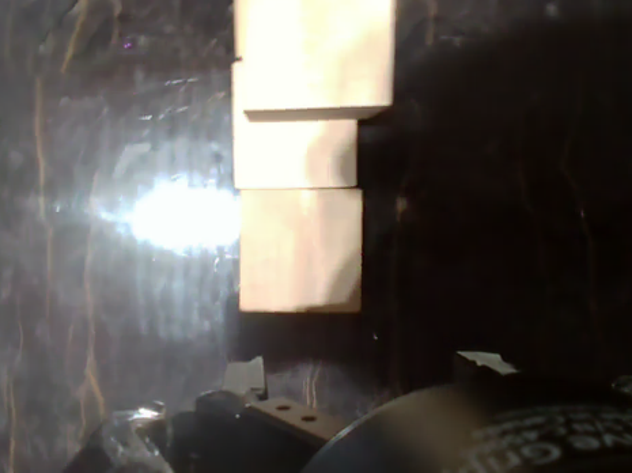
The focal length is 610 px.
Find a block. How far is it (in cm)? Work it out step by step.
Pixel: (301, 242)
Edges: (301, 190), (301, 311)
Span in pixels = 311 - 190 = 121 px
Physical span ≈ 4.9 cm
Distance from the camera = focal length × physical span / span in pixels = 610 × 4.9 / 121 = 24.7 cm
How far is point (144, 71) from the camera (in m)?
0.300
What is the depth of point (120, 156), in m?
0.300
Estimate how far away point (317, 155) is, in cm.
24.8
